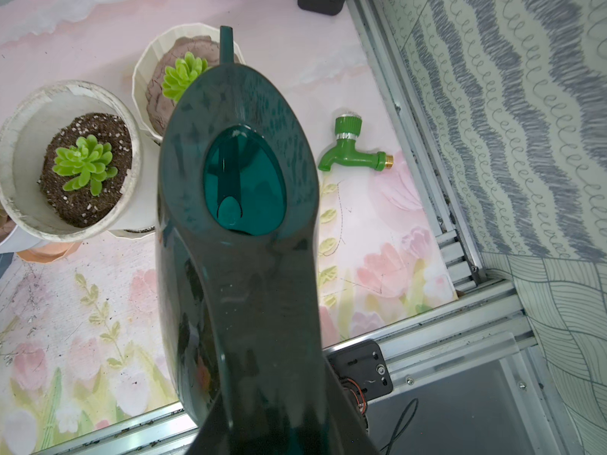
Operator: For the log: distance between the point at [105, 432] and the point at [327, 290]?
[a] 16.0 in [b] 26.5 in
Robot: a
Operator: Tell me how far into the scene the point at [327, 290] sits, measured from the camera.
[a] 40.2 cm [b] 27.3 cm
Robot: a
